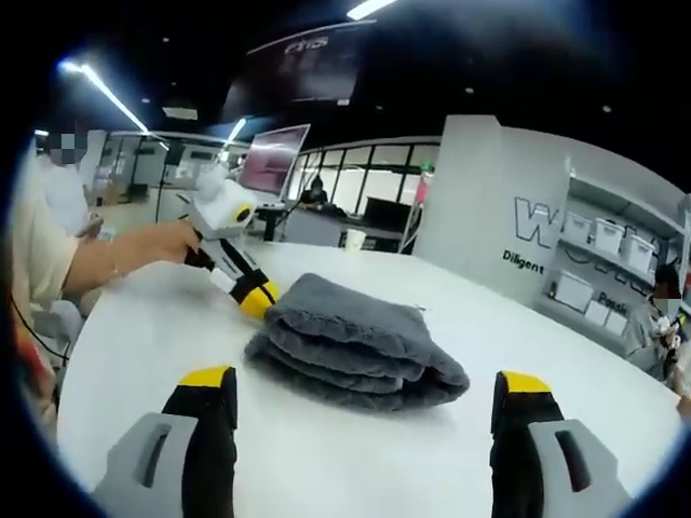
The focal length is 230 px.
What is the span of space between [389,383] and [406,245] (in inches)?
109.13

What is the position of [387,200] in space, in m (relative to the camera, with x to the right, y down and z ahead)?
(0.536, -1.306, 4.132)

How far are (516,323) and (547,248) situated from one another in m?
2.05

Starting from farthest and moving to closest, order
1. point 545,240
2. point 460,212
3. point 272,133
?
1. point 460,212
2. point 545,240
3. point 272,133

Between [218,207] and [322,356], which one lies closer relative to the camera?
[322,356]

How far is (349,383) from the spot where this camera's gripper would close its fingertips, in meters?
0.07

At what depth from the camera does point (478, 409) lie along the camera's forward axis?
20.0cm

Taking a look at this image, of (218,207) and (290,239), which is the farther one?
(290,239)

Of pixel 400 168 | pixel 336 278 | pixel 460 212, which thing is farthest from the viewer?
pixel 400 168

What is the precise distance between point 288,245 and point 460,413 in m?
0.67

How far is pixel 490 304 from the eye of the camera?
2.143ft

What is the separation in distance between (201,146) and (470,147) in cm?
645.8

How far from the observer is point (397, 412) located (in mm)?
186

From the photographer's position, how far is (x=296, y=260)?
0.59 m

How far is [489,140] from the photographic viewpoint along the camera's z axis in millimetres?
2138

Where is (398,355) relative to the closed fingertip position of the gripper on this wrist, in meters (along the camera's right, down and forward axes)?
(0.020, 0.011, 0.040)

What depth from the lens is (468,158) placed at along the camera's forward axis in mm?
2353

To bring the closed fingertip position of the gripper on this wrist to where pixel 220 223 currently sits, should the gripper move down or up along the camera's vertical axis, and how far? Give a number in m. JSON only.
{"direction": "up", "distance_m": 0.109}

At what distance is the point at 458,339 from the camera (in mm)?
369

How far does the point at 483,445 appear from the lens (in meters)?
0.15

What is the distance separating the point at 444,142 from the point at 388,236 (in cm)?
150.0

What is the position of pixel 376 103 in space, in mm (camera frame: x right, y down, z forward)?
(271, -2545, 2804)

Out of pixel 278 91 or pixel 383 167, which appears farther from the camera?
pixel 383 167

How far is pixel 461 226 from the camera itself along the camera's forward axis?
2502 millimetres

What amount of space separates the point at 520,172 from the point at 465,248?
3.884ft

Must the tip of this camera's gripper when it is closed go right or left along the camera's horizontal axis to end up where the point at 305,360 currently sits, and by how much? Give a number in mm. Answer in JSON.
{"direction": "left", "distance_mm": 58}

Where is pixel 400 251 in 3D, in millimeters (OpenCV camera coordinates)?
(528, -226, 2872)
